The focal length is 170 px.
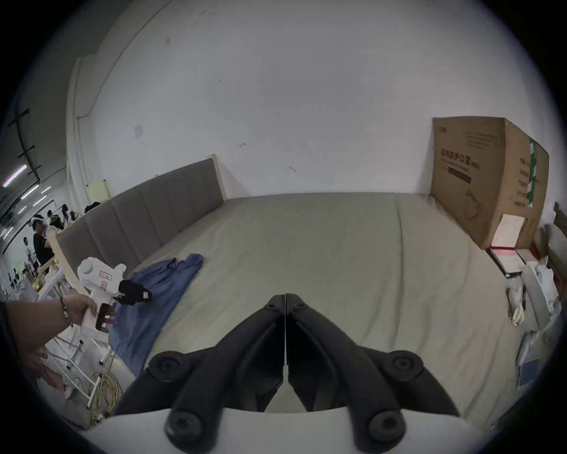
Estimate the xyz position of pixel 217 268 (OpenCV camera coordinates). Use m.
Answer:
(-0.224, 0.140, 0.530)

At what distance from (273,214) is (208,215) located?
0.467 m

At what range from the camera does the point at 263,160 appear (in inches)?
42.30

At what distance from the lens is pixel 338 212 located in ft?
2.445

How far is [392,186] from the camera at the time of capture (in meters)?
0.888

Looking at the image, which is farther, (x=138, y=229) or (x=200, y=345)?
(x=138, y=229)

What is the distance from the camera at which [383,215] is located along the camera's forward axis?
65.9 cm

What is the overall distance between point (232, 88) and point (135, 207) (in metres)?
0.962

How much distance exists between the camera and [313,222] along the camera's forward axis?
0.704 m

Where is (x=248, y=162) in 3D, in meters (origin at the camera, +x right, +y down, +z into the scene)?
(-0.245, -0.458, 1.114)

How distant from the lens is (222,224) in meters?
0.846

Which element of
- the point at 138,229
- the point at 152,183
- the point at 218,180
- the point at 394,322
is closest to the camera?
the point at 394,322

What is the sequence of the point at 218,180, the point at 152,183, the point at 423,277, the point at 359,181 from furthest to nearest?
1. the point at 218,180
2. the point at 359,181
3. the point at 152,183
4. the point at 423,277

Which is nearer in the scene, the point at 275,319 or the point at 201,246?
the point at 275,319

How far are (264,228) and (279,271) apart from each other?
0.957 ft

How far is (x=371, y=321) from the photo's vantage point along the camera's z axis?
0.933ft

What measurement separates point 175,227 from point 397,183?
1.367m

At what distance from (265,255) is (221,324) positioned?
0.270 m

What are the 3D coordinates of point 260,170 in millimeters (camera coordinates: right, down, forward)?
(-157, -392, 1119)

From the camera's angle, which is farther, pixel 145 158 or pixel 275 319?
pixel 145 158

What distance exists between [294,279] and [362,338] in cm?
23.4

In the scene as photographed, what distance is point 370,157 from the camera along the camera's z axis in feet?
2.814

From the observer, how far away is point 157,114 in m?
1.085
